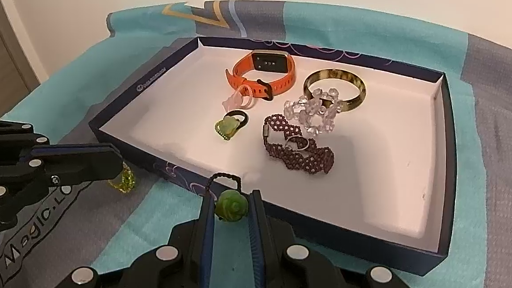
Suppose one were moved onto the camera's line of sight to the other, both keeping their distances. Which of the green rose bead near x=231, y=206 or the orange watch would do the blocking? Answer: The green rose bead
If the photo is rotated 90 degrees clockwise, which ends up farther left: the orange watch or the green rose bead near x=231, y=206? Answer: The green rose bead
